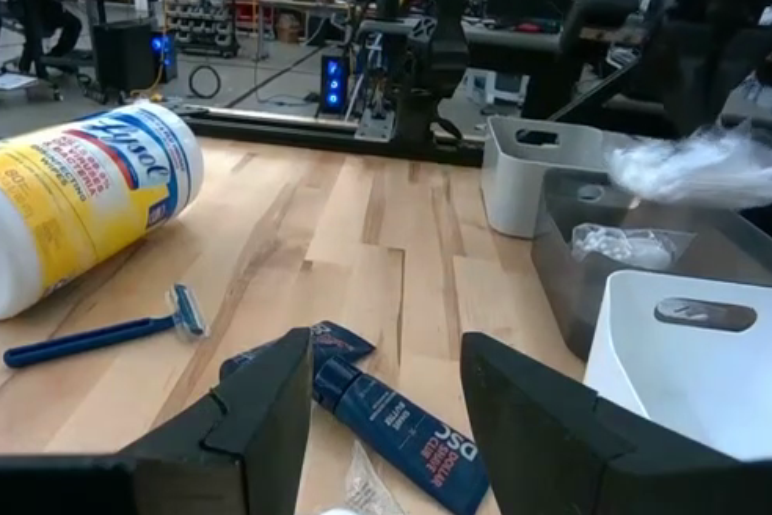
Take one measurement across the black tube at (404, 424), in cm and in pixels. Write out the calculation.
Actual size ~ 3.2 cm
Opposite edges: (380, 455), (418, 407)
Size in the image = sqrt((418 - 380)**2 + (455 - 407)**2) = 61 px
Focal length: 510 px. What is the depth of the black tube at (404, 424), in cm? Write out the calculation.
Distance from the camera = focal length * actual size / size in the image = 510 * 3.2 / 61 = 26.8 cm
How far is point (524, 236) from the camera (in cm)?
50.4
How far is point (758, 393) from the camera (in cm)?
28.2
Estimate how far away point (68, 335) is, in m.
0.325
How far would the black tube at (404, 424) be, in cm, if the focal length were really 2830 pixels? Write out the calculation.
Distance from the camera = focal length * actual size / size in the image = 2830 * 3.2 / 61 = 148.5 cm
